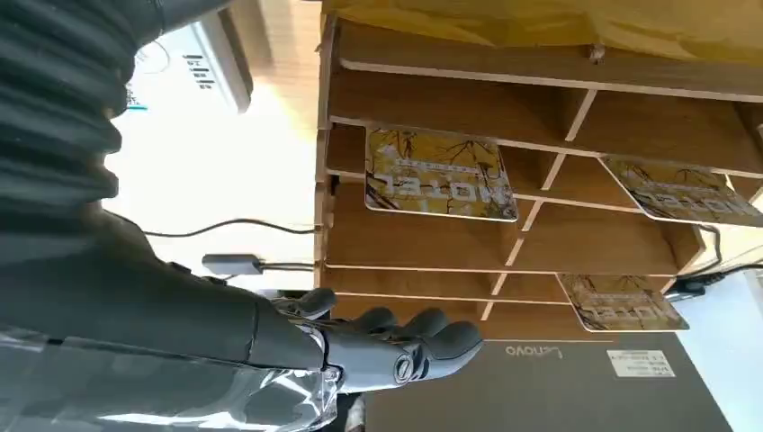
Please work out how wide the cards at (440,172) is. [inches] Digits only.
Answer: 2.1
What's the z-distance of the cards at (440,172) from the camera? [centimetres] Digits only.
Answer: 14.1
